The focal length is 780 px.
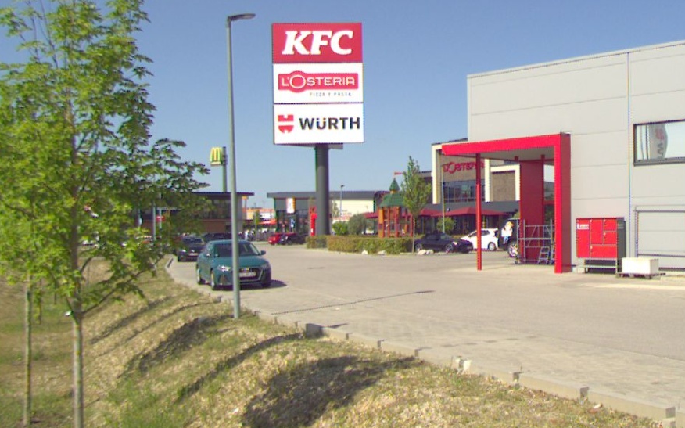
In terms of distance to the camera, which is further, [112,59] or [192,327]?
[192,327]

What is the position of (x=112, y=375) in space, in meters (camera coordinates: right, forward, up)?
(-4.42, 15.73, -3.04)

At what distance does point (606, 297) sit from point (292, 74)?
56.7 meters

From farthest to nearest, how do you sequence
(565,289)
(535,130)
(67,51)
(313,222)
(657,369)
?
(313,222) → (535,130) → (565,289) → (657,369) → (67,51)

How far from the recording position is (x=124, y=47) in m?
7.76

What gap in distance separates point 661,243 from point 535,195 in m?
8.58

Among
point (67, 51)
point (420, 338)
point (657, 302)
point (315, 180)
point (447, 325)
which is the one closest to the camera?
point (67, 51)

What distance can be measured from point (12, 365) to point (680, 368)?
50.9ft

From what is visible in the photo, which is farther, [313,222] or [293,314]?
[313,222]

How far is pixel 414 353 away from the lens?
10.4 meters

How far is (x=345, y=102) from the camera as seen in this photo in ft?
230

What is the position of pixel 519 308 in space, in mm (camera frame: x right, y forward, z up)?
(3613, 15419, -1846)

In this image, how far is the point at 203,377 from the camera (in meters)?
12.1

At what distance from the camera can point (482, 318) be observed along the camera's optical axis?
14240 millimetres

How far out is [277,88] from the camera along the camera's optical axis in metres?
70.7

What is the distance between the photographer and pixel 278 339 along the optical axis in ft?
43.3

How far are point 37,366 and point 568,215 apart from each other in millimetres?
15581

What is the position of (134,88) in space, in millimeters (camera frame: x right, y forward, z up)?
(-2095, 8321, 1237)

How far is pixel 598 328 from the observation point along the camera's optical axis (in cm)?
1223

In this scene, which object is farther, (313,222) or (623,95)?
(313,222)

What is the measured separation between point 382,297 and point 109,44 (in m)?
12.5

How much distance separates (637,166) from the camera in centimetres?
2278

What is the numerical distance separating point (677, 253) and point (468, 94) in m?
9.28
